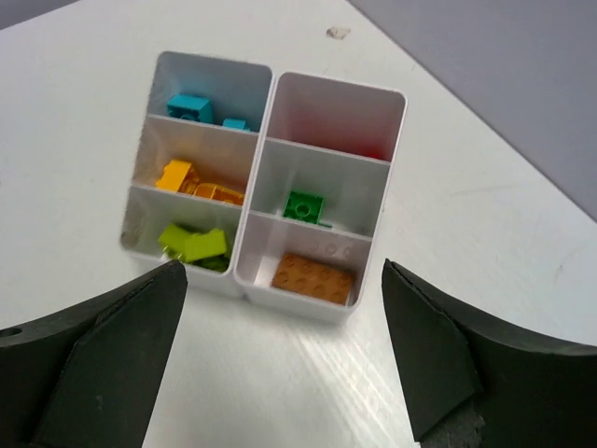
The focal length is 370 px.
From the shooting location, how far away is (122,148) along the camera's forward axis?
1.336ft

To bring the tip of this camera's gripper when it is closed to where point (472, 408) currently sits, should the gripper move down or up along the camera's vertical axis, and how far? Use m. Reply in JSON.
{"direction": "down", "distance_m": 0.021}

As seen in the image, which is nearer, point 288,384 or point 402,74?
point 288,384

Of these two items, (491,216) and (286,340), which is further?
(491,216)

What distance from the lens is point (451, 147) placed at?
40.1 cm

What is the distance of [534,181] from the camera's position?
38.1 centimetres

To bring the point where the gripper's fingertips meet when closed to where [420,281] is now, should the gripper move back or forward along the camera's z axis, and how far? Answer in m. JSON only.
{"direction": "back", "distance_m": 0.026}

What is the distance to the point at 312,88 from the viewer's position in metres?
0.273

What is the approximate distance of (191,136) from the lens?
0.289 metres

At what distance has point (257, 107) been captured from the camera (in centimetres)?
30.5

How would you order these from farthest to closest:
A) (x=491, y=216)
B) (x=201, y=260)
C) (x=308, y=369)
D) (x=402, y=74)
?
(x=402, y=74), (x=491, y=216), (x=308, y=369), (x=201, y=260)

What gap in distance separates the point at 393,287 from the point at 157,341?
85 millimetres

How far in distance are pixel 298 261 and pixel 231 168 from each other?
0.100 meters

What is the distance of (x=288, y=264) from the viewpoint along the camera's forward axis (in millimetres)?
317

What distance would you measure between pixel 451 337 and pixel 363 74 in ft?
1.393

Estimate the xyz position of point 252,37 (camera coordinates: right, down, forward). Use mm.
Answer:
(-61, -253, 479)

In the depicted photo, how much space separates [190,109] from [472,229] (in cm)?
28.5

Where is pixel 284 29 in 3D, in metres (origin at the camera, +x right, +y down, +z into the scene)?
(-0.020, -0.267, 0.485)

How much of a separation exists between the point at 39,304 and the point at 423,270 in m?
0.359

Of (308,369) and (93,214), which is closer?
(308,369)

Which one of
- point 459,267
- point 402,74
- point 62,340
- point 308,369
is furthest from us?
point 402,74

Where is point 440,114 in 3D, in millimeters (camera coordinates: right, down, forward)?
(164, -133, 420)

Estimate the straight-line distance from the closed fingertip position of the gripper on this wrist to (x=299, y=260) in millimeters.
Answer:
171

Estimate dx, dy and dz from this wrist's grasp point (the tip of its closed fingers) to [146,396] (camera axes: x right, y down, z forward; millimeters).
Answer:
(-41, 36, -36)

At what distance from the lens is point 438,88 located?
436 mm

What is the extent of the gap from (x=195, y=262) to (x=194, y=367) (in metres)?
0.094

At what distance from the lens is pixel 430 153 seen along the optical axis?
39.8cm
